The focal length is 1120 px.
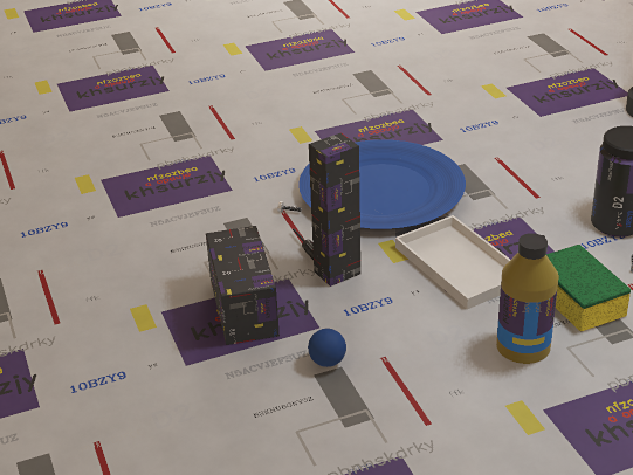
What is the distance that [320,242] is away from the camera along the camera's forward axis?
1349 millimetres

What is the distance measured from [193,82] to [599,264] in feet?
2.60

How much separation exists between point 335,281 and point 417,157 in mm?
304

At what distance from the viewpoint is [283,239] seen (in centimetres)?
145.4

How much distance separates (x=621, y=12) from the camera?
1996 mm

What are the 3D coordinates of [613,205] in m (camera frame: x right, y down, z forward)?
(0.373, -0.040, 1.401)

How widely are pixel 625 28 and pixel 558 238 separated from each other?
662 millimetres

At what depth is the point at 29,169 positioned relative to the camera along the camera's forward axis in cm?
162.1

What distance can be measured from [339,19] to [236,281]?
2.891 ft

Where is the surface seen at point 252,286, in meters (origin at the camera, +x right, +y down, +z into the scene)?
(-0.072, 0.055, 1.255)

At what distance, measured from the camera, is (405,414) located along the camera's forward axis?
1182 millimetres

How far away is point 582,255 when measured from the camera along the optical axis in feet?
4.38

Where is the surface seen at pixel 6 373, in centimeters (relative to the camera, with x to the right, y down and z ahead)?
(-34.9, 15.3, 125.7)

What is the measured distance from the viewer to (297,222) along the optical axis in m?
1.48

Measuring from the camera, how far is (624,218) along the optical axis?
4.618ft

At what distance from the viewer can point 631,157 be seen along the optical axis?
1360mm

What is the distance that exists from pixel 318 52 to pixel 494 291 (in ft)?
2.36
